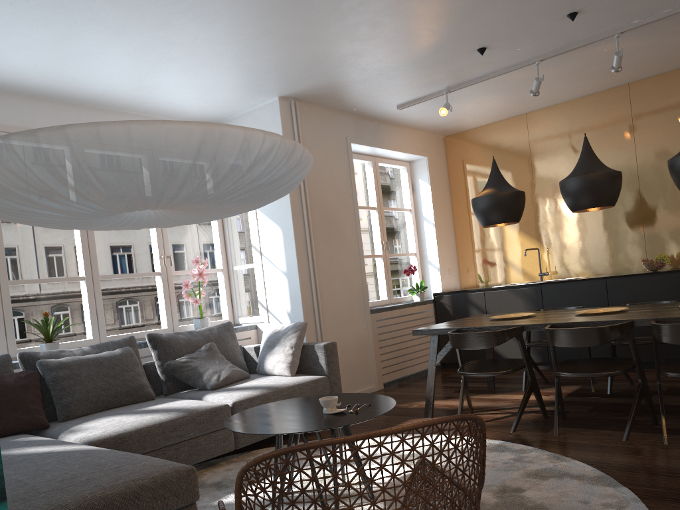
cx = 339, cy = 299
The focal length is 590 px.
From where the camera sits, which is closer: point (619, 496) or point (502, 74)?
point (619, 496)

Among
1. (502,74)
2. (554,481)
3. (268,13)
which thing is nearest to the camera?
(554,481)

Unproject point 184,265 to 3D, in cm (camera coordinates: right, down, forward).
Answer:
(-1391, -298, 5268)

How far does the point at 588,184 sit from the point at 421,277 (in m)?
3.24

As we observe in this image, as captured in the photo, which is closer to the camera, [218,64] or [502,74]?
[218,64]

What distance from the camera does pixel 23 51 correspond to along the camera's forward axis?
12.3 feet

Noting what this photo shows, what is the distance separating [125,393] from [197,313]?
5004cm

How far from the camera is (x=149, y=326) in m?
51.3

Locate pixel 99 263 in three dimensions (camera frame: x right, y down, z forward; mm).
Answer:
(-20685, -3033, 50601)

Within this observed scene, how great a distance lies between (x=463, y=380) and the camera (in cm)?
430

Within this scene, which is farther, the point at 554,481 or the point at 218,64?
the point at 218,64

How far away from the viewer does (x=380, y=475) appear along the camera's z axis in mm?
3232

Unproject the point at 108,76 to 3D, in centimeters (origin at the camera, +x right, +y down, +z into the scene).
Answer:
(-169, -163, 430)

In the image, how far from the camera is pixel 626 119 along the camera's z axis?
19.5ft

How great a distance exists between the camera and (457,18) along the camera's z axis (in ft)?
13.0

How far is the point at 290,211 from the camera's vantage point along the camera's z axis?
5.17m

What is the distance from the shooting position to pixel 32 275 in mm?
48933

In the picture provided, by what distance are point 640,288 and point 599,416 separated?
193cm

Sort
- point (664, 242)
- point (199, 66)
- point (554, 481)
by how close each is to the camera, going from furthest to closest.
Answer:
point (664, 242) → point (199, 66) → point (554, 481)

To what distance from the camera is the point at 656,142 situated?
5.80 m

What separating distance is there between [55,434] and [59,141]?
2153 mm

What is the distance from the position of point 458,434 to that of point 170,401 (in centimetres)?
193

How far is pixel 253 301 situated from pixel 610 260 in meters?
53.0
